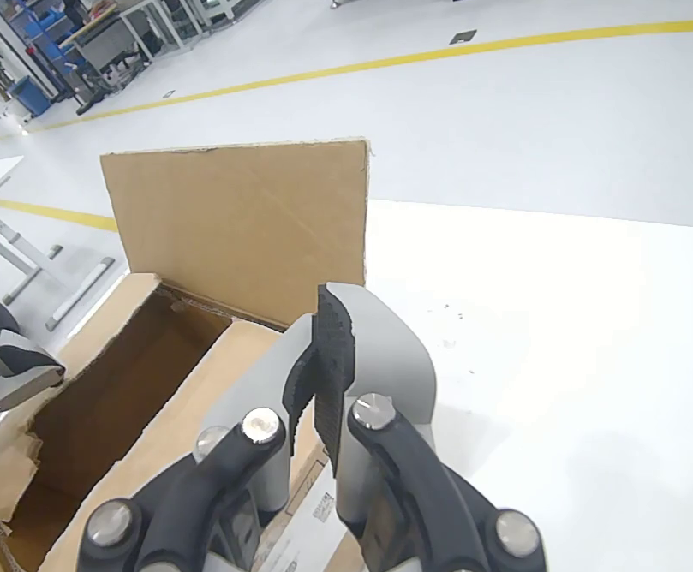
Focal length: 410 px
Would you say the spot at pixel 449,176 sits under 0.8 meters away from the camera?
No
Who's farther from the camera here, the spot at pixel 383,157 or the spot at pixel 17,276?
It would be the spot at pixel 17,276.
Between the spot at pixel 349,356 and the spot at pixel 449,176, what's the distance, in metres?
It comes to 1.58 meters.
